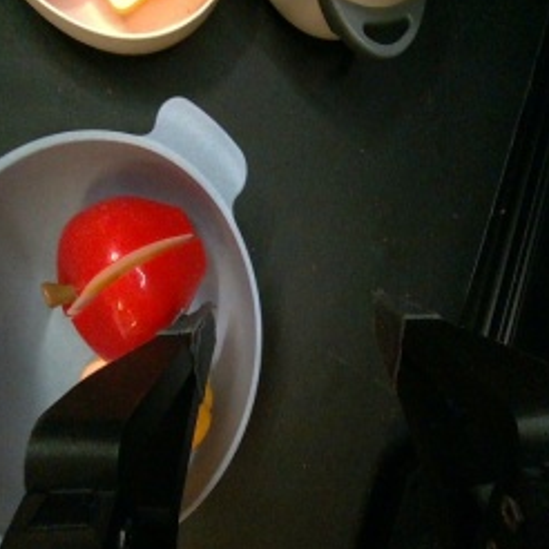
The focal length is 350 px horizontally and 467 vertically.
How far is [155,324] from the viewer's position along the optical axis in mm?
149

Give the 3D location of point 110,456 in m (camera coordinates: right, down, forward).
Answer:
(-0.033, 0.028, 0.071)

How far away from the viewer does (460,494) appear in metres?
0.10

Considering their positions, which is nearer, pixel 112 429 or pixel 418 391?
pixel 112 429

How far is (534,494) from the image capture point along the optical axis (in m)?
0.07

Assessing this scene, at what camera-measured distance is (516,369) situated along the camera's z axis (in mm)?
82

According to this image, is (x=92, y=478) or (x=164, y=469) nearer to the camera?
(x=92, y=478)

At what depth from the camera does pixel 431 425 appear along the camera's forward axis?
0.11m

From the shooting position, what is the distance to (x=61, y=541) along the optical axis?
0.07m

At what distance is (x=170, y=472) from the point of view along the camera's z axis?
0.348 feet

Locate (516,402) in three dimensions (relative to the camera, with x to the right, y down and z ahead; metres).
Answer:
(0.051, 0.020, 0.072)

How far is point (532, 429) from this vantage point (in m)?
0.07

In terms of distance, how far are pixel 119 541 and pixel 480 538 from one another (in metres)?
0.08

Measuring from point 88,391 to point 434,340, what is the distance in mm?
92

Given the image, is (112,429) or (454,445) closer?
(112,429)

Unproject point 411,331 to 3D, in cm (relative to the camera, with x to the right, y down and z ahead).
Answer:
(4.4, 1.4, 11.3)

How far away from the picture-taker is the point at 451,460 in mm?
104

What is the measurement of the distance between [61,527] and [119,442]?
0.58 inches

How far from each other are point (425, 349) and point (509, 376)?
0.087ft

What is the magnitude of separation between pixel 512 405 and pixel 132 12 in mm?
200

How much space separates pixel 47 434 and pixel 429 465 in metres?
0.10
